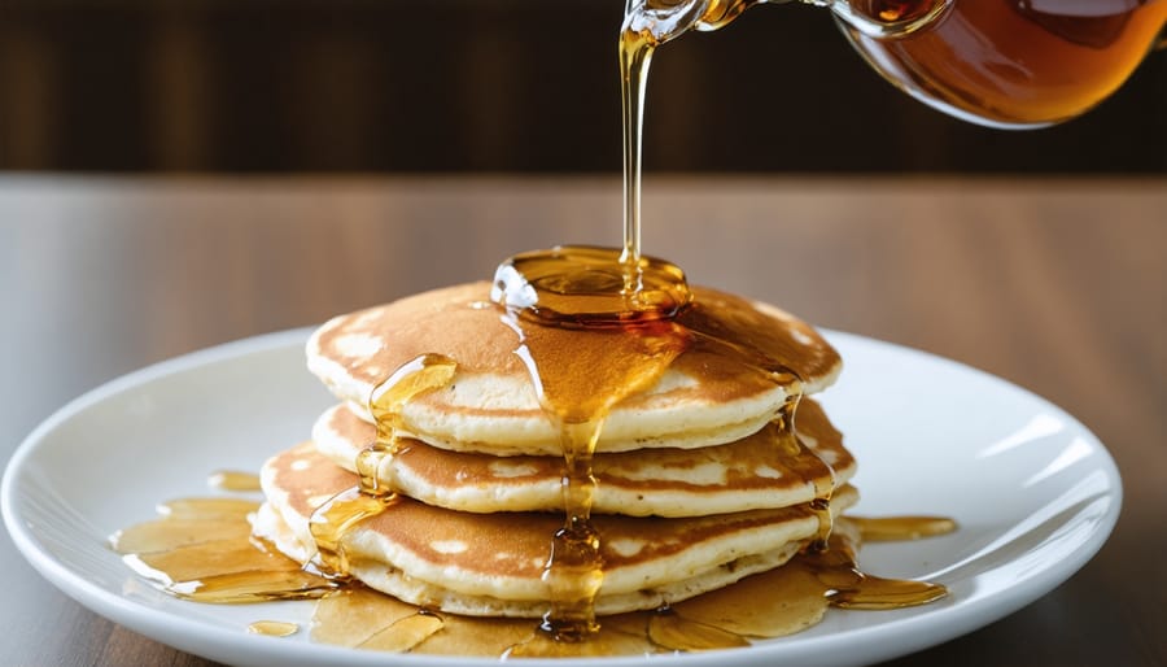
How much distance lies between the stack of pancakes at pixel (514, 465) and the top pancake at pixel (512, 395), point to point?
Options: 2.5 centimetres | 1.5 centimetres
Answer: 1.5 centimetres
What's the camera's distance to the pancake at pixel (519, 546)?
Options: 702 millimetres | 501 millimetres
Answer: 501 millimetres
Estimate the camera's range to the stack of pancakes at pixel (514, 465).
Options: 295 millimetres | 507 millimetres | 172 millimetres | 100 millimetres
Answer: 507 millimetres
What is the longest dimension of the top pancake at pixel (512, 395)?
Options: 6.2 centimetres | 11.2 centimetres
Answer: 11.2 centimetres
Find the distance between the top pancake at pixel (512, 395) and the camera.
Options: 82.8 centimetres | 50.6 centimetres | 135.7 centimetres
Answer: 50.6 centimetres
